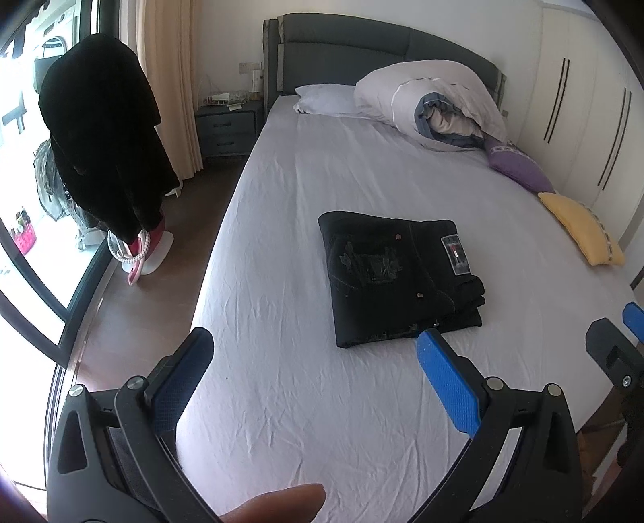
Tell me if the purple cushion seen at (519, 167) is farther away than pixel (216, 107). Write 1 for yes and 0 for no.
0

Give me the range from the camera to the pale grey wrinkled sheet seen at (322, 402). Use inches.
9.2in

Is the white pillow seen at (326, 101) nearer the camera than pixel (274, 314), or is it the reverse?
pixel (274, 314)

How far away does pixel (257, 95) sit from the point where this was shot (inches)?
57.5in

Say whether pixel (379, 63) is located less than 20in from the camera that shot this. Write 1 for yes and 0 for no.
0

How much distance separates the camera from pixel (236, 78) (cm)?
141.4cm

